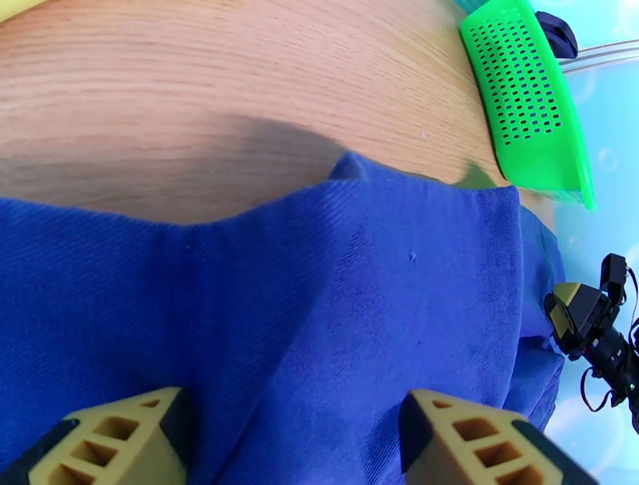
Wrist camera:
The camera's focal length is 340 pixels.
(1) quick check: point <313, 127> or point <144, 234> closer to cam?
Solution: Point <144, 234>
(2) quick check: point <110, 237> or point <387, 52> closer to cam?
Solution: Point <110, 237>
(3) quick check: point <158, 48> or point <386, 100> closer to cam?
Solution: Point <158, 48>
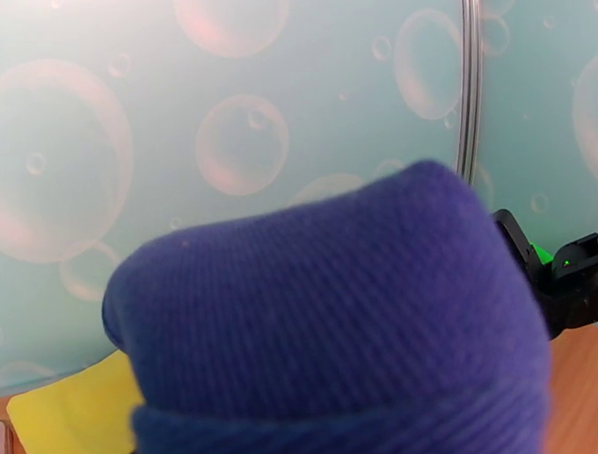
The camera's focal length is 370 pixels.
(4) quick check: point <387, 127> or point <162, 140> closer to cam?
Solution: Point <162, 140>
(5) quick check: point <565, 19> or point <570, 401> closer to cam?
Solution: Point <570, 401>
